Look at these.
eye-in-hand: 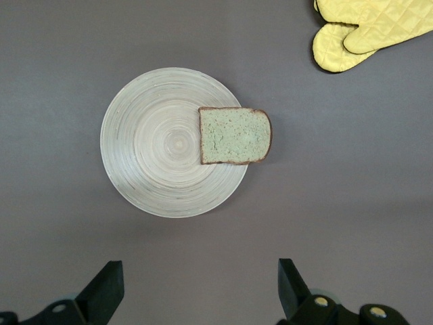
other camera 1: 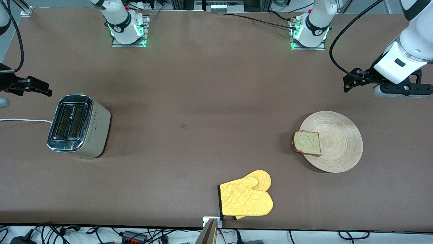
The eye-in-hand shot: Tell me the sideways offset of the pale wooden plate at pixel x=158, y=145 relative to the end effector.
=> Left: 11.6 cm.
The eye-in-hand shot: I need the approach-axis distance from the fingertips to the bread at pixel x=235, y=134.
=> About 35.1 cm.
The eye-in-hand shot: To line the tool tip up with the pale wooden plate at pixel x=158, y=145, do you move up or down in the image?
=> Up.
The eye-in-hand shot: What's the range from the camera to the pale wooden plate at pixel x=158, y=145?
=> About 55.5 cm.
